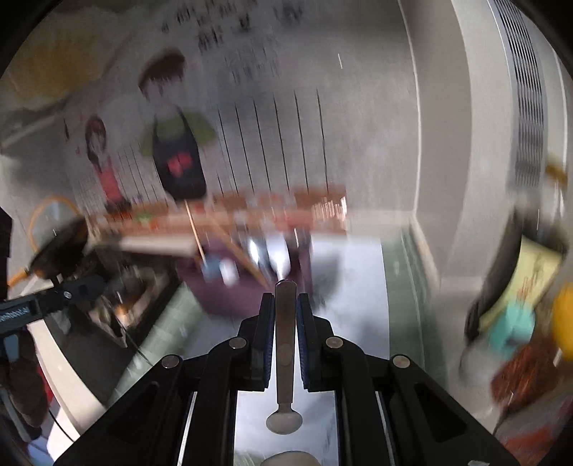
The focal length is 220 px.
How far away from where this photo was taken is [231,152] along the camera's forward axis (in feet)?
1.421

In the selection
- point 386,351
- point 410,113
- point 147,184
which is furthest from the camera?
point 147,184

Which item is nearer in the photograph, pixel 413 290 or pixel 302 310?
pixel 302 310

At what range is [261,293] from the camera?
0.268 m

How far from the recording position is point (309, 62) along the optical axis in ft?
0.949

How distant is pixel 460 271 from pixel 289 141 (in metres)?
0.368

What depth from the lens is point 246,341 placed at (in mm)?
79

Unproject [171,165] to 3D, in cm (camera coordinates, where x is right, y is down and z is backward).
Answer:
(-29.4, -20.1, -48.9)

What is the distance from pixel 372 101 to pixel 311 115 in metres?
0.115

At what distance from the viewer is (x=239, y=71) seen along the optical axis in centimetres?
32.3

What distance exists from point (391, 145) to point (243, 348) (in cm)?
40.5

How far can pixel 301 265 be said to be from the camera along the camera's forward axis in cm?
26.7

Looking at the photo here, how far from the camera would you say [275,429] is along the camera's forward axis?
0.093 meters

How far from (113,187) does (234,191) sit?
51.9 centimetres

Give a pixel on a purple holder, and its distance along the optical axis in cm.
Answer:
(229, 297), 29.0 cm

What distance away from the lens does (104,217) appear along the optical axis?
0.715 meters

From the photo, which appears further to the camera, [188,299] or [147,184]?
[147,184]

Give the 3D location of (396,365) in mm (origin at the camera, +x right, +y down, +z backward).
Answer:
(40, 44, -63)
